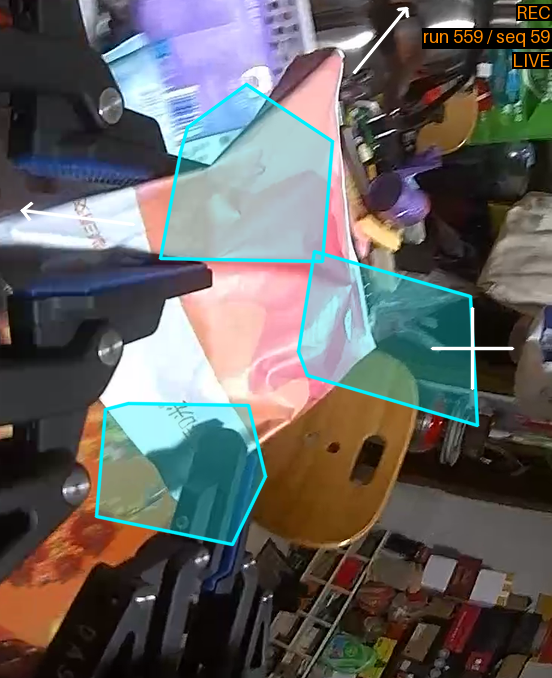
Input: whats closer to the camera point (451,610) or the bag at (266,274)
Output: The bag at (266,274) is closer to the camera.
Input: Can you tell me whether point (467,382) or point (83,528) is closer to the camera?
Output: Going with point (83,528).
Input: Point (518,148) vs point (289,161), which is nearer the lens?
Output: Point (289,161) is nearer.
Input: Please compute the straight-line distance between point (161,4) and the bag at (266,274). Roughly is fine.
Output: Around 24 centimetres.
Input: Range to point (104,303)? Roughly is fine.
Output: It's roughly 9 centimetres from the lens.
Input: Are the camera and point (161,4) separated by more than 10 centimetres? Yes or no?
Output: Yes
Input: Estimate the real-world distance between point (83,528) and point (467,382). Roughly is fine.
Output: Estimated: 210 centimetres.
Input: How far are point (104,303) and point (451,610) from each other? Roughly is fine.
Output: Best guess: 288 centimetres.
